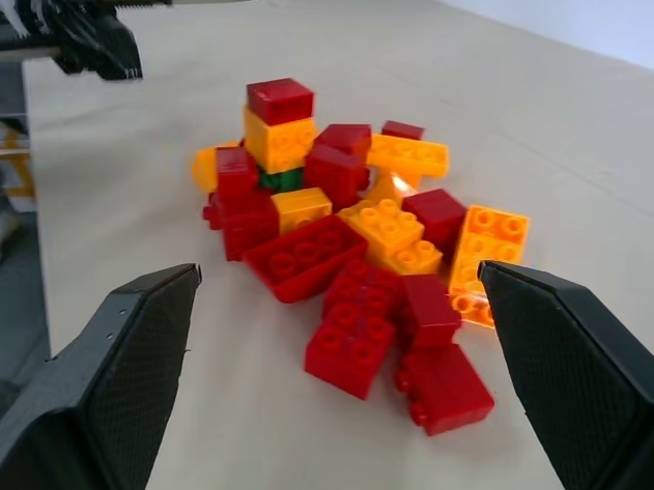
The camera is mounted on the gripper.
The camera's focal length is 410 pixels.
Looking at pixel (x=529, y=163) and pixel (x=450, y=369), the camera sits closer to pixel (x=450, y=369).
Checking pixel (x=575, y=476) against pixel (x=404, y=170), the farther from the camera turns out to be pixel (x=404, y=170).
From where the picture was taken, pixel (x=65, y=204) is about 26.6 centimetres away.
Measured from the camera, pixel (x=578, y=393) is 6.7 centimetres away.
From where the picture was taken, pixel (x=578, y=462) is about 6.7 centimetres away.
The distance separating pixel (x=578, y=462) and pixel (x=578, y=393) is roughly 1.1 centimetres.
